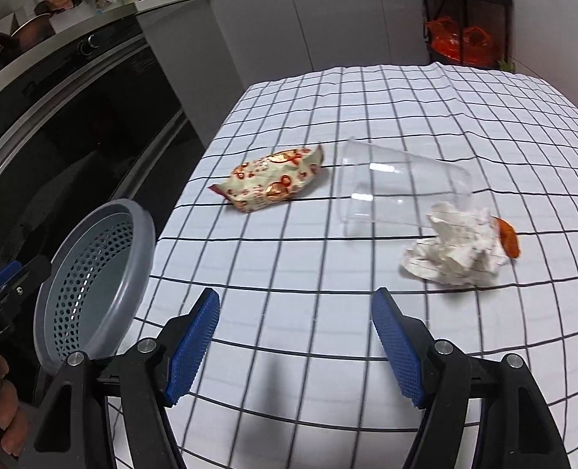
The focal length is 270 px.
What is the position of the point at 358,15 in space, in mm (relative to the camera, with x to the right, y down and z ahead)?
(274, -882, 766)

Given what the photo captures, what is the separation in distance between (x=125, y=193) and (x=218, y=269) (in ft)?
1.558

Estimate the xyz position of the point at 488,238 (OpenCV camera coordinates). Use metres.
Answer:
(0.118, 0.003, 0.125)

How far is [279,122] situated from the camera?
1.187 feet

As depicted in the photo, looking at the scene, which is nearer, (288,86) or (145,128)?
(288,86)

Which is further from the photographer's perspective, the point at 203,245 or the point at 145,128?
the point at 145,128

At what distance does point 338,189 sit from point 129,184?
0.544 m

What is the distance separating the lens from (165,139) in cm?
67.6

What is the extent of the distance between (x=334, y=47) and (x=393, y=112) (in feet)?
2.881

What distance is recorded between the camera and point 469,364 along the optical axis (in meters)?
0.059

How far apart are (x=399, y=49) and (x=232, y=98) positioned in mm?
765

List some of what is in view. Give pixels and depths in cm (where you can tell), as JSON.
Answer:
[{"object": "checked table", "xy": [380, 110], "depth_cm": 31.8}, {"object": "grey perforated trash basket", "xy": [139, 256], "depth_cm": 24.1}, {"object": "red-patterned snack wrapper", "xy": [275, 183], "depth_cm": 24.6}, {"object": "crumpled white tissue", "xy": [457, 249], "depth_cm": 12.5}, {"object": "clear plastic cup", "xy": [397, 192]}, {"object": "orange scrap", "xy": [509, 236], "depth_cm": 14.2}]

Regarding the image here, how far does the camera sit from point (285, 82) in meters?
0.465

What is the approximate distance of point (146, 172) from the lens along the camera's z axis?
0.615 meters

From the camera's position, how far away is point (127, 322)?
211 millimetres

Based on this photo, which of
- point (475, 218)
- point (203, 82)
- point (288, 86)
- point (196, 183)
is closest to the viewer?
point (475, 218)

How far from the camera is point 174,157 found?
720mm

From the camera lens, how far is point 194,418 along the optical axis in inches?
5.92
